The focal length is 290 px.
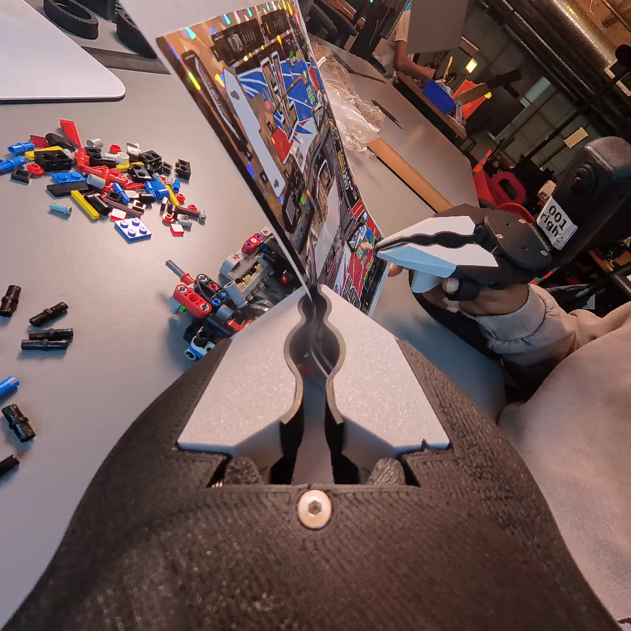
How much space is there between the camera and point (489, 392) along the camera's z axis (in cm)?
35.0

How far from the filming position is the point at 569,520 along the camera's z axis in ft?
0.73

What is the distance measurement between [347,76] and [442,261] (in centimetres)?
59.1

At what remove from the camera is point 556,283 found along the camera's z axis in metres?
2.67

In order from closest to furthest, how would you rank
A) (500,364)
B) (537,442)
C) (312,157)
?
1. (312,157)
2. (537,442)
3. (500,364)

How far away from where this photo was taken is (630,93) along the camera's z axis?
438.9cm

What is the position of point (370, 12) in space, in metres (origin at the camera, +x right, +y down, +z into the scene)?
(0.465, -2.524, 2.369)

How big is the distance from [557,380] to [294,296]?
35.1cm

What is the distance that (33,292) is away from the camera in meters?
0.15

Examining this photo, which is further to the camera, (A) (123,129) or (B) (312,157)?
(A) (123,129)

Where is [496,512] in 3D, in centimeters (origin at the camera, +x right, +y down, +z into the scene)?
(3.4, 3.7, 5.3)

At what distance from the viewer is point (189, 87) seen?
2.88 inches

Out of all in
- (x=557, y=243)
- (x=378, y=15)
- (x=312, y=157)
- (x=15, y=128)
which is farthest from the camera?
(x=378, y=15)

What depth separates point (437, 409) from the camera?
73 mm

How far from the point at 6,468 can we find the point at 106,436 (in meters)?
0.03

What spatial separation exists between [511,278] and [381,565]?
262 millimetres

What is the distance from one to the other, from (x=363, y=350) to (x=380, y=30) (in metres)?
3.14

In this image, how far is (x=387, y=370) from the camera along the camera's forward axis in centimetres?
8.4

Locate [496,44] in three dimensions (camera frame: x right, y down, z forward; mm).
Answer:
(3049, -4533, 4748)

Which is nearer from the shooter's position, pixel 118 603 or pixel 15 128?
pixel 118 603

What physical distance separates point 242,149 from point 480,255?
0.750ft

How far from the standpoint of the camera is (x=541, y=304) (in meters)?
0.33
